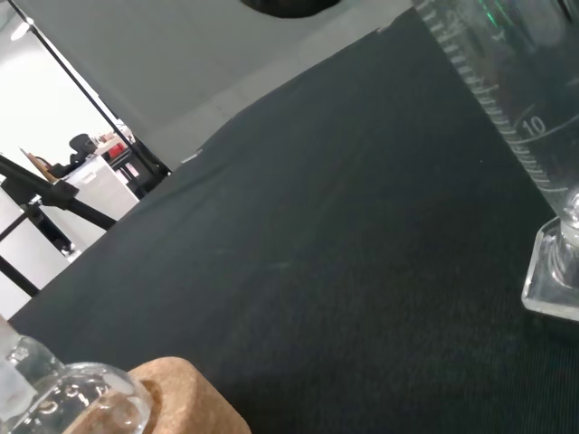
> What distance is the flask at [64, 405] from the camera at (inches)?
~6.1 in
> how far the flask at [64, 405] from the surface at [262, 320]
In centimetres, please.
~10.4 cm
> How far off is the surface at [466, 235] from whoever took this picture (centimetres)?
~20.1 cm
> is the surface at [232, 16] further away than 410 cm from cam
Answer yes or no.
no
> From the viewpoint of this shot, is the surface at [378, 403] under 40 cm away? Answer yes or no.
yes
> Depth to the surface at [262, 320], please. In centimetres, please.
~24.5 cm
